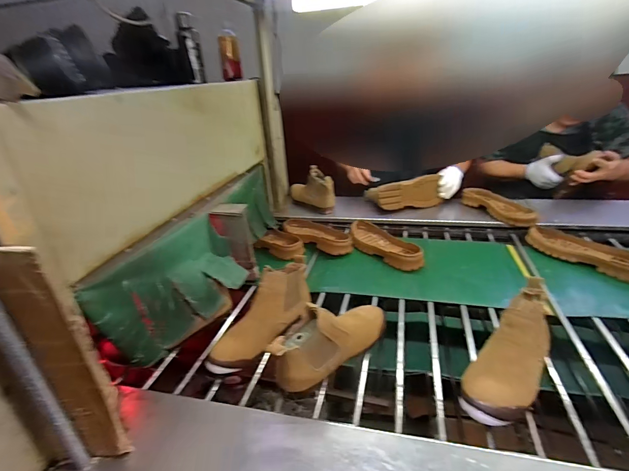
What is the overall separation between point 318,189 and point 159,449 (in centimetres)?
95.7

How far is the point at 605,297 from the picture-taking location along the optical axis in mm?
860

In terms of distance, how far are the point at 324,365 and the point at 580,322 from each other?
2.032 ft

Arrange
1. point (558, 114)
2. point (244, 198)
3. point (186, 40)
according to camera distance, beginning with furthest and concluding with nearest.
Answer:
point (558, 114) > point (186, 40) > point (244, 198)

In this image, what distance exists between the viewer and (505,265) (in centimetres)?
98.5

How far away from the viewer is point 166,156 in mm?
722

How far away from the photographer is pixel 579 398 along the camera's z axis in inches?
36.62

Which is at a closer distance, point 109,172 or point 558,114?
point 109,172

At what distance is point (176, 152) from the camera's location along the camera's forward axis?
2.458 ft

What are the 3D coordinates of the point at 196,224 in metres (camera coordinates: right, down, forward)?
(-0.294, -0.028, 0.836)

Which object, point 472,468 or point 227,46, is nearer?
point 472,468

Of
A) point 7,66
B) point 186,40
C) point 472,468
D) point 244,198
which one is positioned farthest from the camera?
point 186,40

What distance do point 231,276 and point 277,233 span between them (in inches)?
16.24

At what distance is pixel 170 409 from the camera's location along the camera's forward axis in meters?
0.594

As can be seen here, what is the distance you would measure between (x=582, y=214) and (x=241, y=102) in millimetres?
1370

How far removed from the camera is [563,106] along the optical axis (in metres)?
1.306

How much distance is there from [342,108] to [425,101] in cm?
35.6

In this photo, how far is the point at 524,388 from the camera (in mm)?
558

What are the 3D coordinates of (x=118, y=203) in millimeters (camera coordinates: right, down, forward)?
(-360, -58, 616)

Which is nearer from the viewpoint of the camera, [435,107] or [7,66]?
[7,66]

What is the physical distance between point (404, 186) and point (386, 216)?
0.142 meters

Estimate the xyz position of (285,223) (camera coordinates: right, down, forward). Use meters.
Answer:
(-0.110, -0.046, 1.286)

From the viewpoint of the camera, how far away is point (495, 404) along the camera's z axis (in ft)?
1.762
